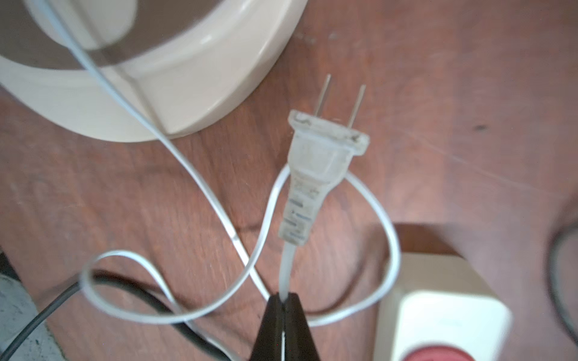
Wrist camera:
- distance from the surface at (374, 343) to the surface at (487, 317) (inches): 3
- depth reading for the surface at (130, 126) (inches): 4
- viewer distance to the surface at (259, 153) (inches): 5
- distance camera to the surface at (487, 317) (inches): 4
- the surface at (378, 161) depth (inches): 4
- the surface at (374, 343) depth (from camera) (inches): 6
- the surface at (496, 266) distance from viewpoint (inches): 4
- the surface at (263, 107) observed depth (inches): 4
